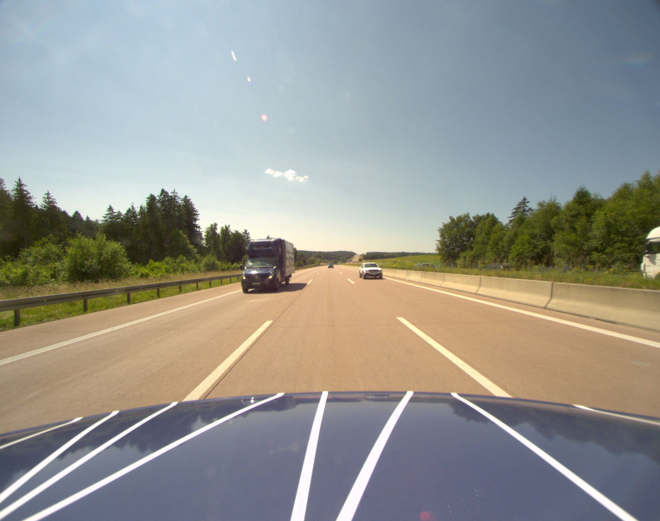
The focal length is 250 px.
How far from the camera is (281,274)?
15871 mm

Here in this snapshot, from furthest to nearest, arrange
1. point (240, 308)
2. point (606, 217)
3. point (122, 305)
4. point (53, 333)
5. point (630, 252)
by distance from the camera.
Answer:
point (606, 217)
point (630, 252)
point (122, 305)
point (240, 308)
point (53, 333)

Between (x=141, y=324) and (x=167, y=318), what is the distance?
870mm

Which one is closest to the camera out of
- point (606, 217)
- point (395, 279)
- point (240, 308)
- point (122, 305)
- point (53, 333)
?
point (53, 333)

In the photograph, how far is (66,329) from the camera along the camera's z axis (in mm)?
6880

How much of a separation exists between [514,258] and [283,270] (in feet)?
176

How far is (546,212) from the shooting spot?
154 feet

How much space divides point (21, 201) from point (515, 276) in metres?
117

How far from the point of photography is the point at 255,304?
10.6m

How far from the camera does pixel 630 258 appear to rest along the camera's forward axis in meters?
30.4

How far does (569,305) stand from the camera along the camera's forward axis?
7.00m

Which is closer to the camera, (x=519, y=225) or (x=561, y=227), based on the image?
(x=561, y=227)

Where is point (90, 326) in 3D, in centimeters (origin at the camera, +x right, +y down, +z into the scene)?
(-704, 194, 715)

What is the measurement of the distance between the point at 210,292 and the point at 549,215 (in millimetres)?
57843

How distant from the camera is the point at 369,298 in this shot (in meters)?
11.5

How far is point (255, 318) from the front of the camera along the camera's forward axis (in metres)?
7.74

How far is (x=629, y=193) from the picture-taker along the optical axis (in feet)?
121

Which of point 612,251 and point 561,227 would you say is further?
point 561,227

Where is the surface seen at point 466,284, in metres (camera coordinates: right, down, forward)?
(6.52, 1.15, 12.16)

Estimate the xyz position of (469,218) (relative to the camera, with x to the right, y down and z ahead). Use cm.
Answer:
(4375, -1299, 8022)

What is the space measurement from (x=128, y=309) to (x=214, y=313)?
436cm

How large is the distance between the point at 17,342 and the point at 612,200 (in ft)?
206

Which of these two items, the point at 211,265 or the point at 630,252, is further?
the point at 211,265
